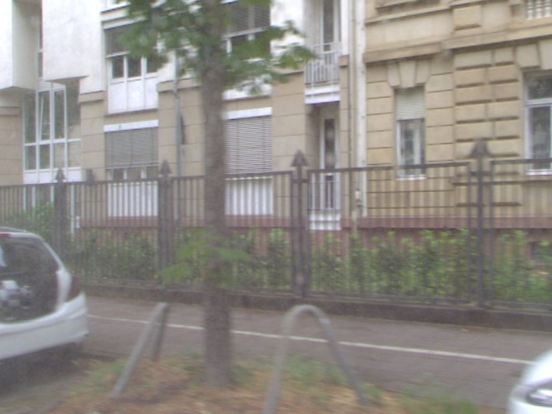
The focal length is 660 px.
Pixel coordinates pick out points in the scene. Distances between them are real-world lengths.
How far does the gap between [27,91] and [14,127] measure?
4.28 feet

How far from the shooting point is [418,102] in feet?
48.5

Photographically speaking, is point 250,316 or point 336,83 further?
point 336,83

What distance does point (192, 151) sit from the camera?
17.9 meters

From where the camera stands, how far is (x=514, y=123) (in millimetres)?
13254

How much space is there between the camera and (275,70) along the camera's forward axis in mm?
4952

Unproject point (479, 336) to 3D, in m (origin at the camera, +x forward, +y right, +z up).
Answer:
(7.35, 2.30, -1.41)

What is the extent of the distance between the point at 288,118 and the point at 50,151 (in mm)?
9742

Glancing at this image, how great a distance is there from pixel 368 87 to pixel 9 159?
44.0ft

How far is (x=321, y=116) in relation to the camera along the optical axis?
16.6 meters

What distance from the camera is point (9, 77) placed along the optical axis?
2157cm

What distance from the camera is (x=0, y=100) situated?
73.3 feet

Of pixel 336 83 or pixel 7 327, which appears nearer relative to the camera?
pixel 7 327

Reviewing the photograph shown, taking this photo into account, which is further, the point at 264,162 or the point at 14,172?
the point at 14,172

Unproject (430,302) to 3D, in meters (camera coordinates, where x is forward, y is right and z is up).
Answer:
(8.61, 2.04, -1.21)

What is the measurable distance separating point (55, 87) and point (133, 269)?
40.2ft

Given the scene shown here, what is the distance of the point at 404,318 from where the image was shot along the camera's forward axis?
8388 mm

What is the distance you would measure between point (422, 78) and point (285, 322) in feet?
25.9

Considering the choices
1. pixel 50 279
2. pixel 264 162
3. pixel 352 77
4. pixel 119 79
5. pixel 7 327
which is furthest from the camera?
pixel 119 79

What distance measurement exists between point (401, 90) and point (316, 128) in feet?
8.06

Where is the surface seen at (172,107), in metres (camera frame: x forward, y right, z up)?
(18.22, -2.87, 2.64)

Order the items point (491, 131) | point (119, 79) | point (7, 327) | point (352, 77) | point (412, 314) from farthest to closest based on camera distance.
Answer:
point (119, 79)
point (352, 77)
point (491, 131)
point (412, 314)
point (7, 327)

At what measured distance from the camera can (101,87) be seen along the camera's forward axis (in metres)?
19.7
